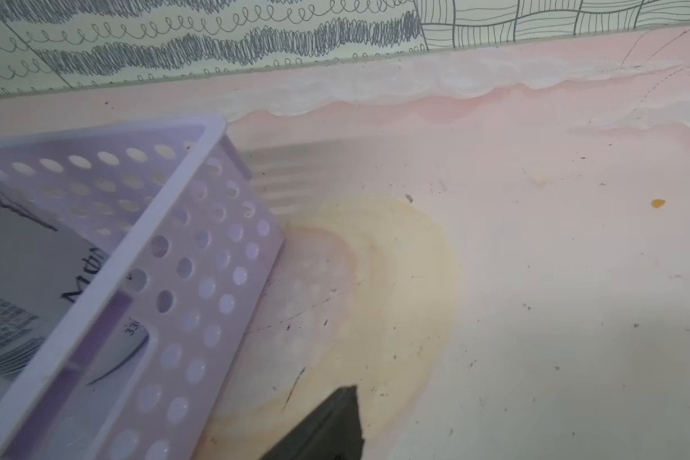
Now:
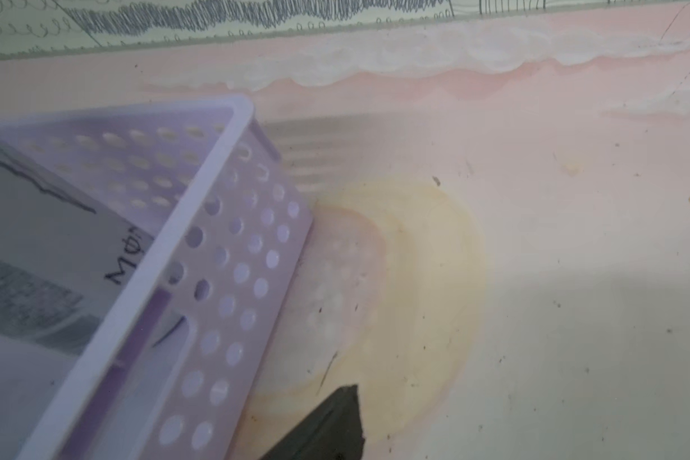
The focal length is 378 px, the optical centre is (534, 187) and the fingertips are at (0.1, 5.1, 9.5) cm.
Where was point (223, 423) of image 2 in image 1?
[181, 444]
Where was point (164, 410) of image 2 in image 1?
[117, 425]
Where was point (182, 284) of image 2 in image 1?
[143, 293]
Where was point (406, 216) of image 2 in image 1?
[378, 232]
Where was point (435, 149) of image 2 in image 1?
[408, 169]
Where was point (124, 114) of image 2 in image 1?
[92, 136]
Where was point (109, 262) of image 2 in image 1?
[66, 282]
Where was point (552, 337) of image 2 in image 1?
[523, 339]
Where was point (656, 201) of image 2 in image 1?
[620, 208]
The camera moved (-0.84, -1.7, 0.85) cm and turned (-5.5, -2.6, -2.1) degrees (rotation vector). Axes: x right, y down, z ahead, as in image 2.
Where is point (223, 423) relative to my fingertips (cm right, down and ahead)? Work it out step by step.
Match in image 1: (181, 444)
Lens distortion: small
With the camera's turn undone = (181, 444) rotated by (5.5, 2.6, 2.1) degrees = (222, 374)
Parallax in y = 374 - 423 = -49 px
Pixels from centre = 374 - 187 = 187 px
Depth = (focal length * move down - pixels from centre * move ahead) / parallax = (378 * (-1.7) - 187 * 0.85) / (-49) = (-642.6 - 158.95) / (-49) = -801.55 / (-49) = 16.4 cm
Right of the camera ~ -13.5 cm
Down from the camera ~ 9.6 cm
Offset = (right, down, depth) - fingertips = (-13.5, 9.6, 16.4) - (0.1, 5.1, 9.5) = (-13.6, 4.5, 6.9) cm
Would closing now pinch that exact spot? no
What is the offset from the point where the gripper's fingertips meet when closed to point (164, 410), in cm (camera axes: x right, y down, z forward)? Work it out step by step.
Match in image 1: (117, 425)
Lens distortion: small
With the camera's turn undone = (117, 425) rotated by (5.5, 2.6, 2.1) degrees = (165, 354)
Parallax in y = 354 - 410 = -56 px
Pixels from centre = 354 - 187 = 167 px
Depth = (focal length * move down - pixels from centre * move ahead) / parallax = (378 * (-1.7) - 167 * 0.85) / (-56) = (-642.6 - 141.95) / (-56) = -784.55 / (-56) = 14.0 cm
Right of the camera ~ -13.7 cm
Down from the camera ~ 7.7 cm
Offset = (right, down, depth) - fingertips = (-13.7, 7.7, 14.0) - (0.1, 5.1, 9.5) = (-13.8, 2.6, 4.5) cm
Would closing now pinch that exact spot? no
